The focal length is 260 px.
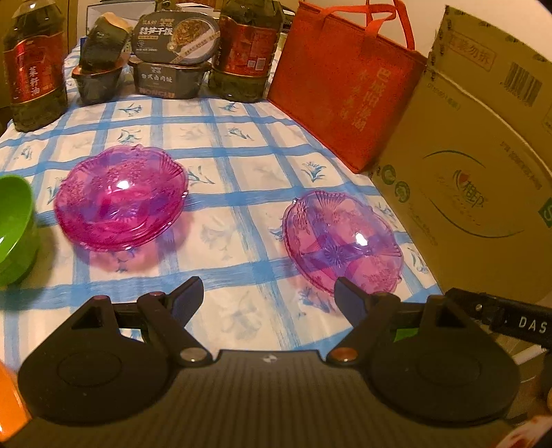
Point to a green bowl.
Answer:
[13, 227]

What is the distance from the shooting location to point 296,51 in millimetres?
510

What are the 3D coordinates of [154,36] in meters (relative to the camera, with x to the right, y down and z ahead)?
(-0.260, -0.415, 0.432)

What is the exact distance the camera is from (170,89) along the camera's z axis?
1.683 feet

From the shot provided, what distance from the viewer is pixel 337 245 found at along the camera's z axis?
376 mm

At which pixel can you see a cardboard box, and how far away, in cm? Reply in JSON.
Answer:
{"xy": [476, 179], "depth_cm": 29.1}

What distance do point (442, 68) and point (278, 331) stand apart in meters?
0.473

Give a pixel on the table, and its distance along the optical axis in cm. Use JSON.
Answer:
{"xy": [241, 213], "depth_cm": 36.8}

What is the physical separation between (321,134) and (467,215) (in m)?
0.360

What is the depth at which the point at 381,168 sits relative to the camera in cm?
49.7

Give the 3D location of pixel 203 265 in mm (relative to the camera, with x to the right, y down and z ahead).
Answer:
(-79, 57, 301)

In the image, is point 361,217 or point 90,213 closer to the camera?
point 90,213

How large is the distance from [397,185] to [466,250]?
7.57 inches

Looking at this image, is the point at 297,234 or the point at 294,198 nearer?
the point at 297,234

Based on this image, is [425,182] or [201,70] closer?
[425,182]

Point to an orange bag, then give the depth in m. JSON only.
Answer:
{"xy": [345, 93], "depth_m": 0.463}

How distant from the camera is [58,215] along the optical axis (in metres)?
0.234

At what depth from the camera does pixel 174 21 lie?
42.3cm

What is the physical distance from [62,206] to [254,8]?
537 millimetres

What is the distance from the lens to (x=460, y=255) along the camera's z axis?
13.04 inches

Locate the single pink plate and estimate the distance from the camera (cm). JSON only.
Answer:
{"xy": [341, 244], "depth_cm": 37.9}

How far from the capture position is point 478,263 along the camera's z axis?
29.7cm
